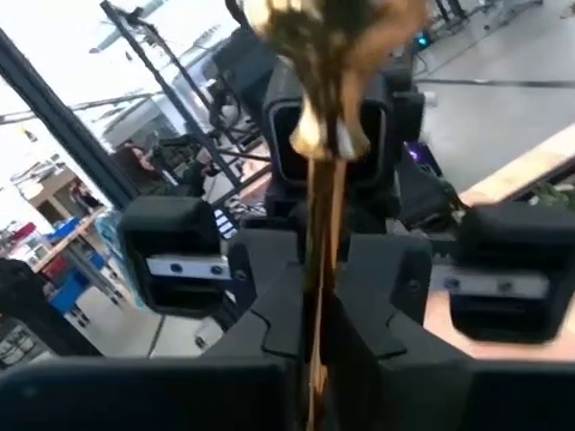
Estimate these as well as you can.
farther from camera (point (536,38) vs point (343,295)): point (536,38)
point (515,71) camera depth (metres): 3.3
Euclidean point (491,129)–point (52,255) (metres): 4.6
Euclidean point (187,224)–point (343,295) (metres): 0.1
point (52,255) range from camera (metres): 4.4
